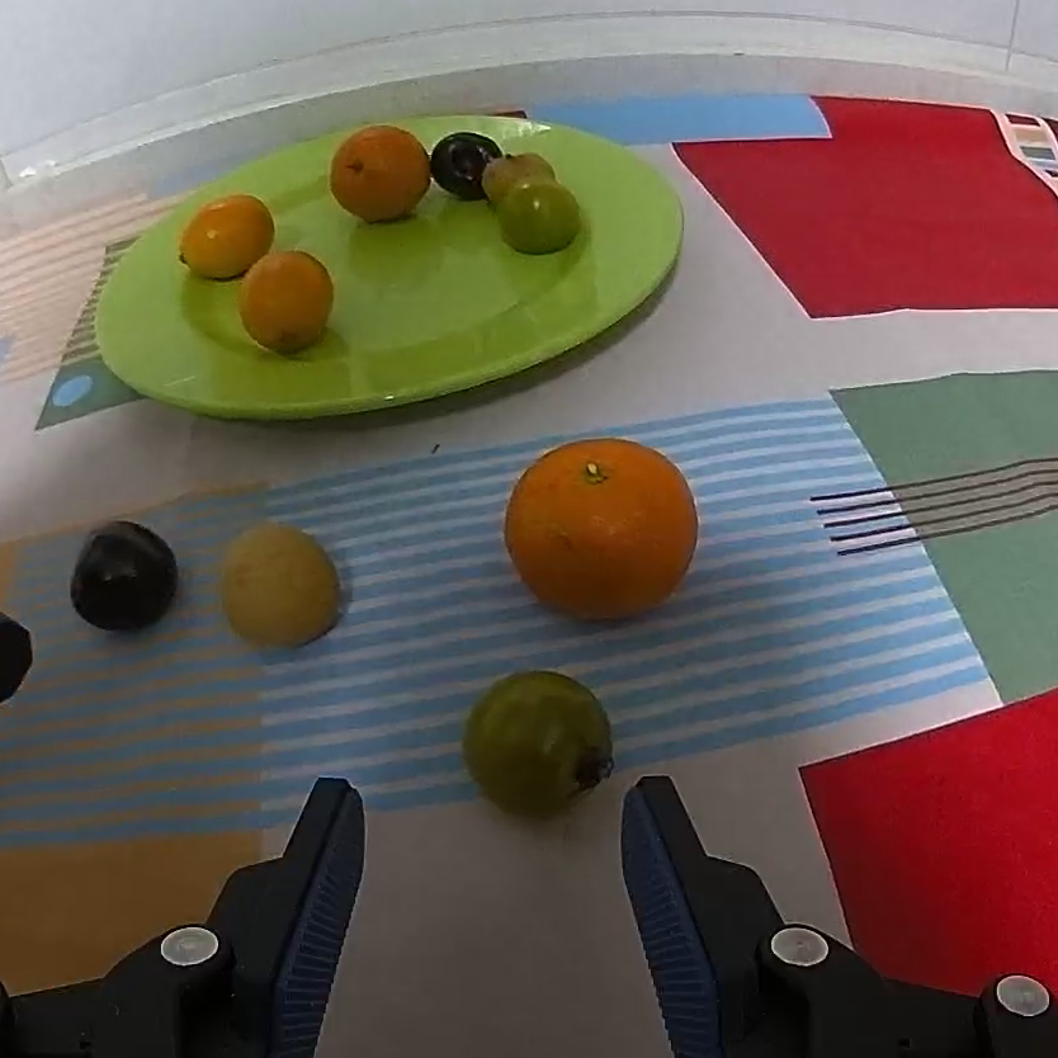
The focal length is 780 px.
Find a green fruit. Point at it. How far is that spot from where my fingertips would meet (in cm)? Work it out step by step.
Where the fingertips would meet: at (499, 803), depth ≈ 12.9 cm
Green fruit: at (535, 741), depth ≈ 13.6 cm
Ahead = object depth - fingertip depth = 13.6 - 12.9 = 0.7 cm
Right of the fingertips ≈ 0.7 cm
Down from the fingertips ≈ -0.9 cm
Total distance = √(ahead² + right² + down²) = √(0.7² + 0.7² + (-0.9)²) = 1.3 cm
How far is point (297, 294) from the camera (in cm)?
22.7
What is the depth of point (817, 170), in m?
0.304
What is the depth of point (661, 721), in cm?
16.0
